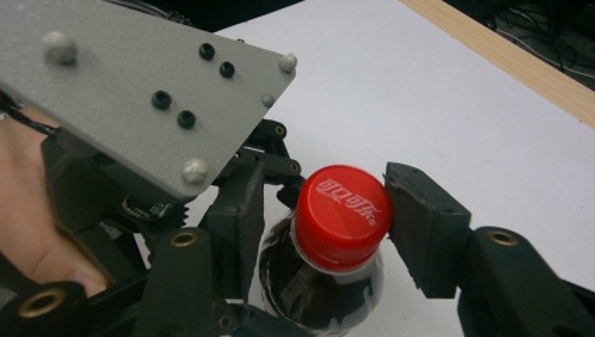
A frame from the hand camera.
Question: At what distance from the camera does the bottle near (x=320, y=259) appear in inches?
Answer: 4.1 in

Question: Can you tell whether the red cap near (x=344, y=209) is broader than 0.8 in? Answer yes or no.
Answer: Yes

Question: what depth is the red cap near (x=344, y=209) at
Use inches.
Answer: 4.0 in

